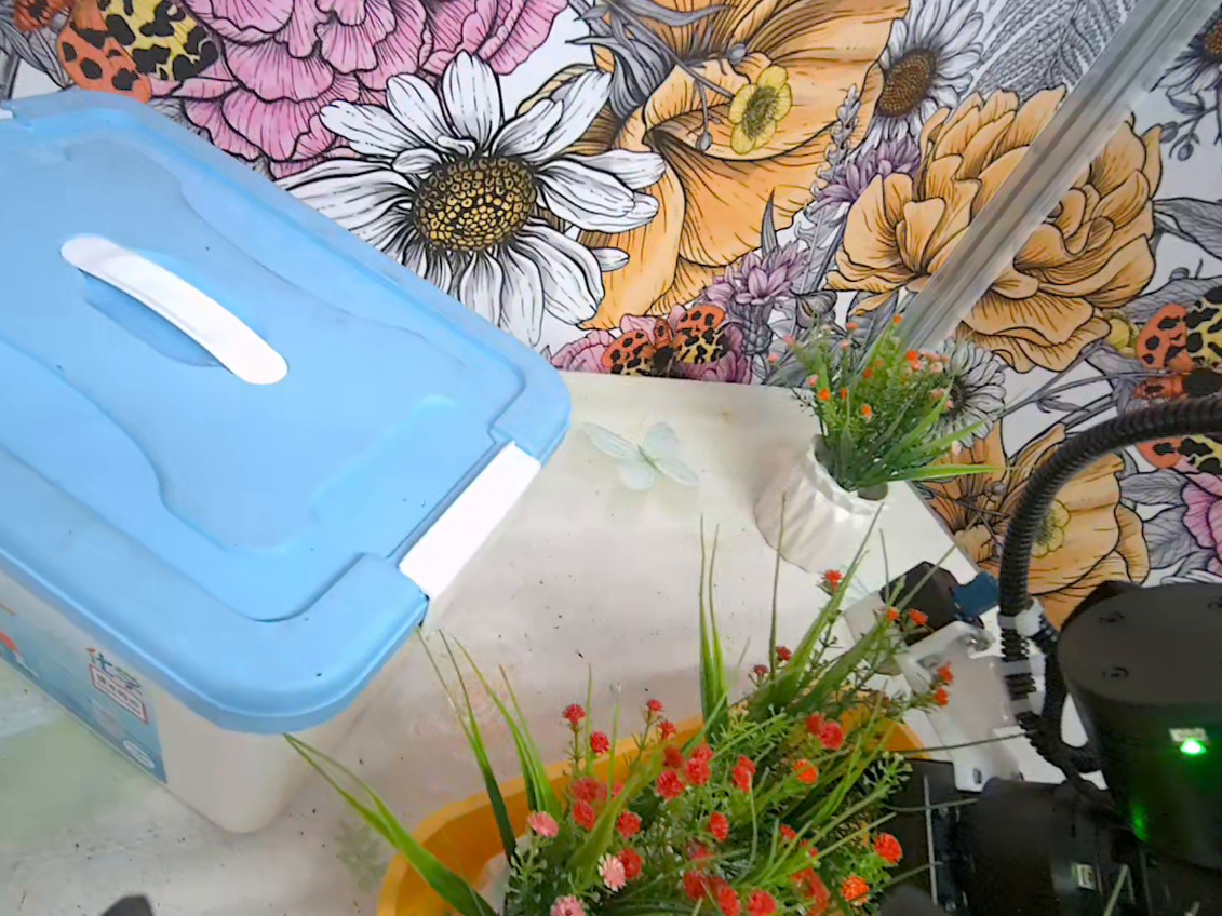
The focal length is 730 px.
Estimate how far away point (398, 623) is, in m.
0.25
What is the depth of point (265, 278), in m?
0.35
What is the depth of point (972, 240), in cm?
79.3
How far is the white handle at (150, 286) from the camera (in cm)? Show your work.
Physical size ≈ 11.4 cm
Endpoints: (77, 236), (283, 377)
Size in pixels = √((283 - 77)² + (377 - 236)²) = 250 px
Depth = focal length × physical size / size in pixels = 730 × 11.4 / 250 = 33.3 cm
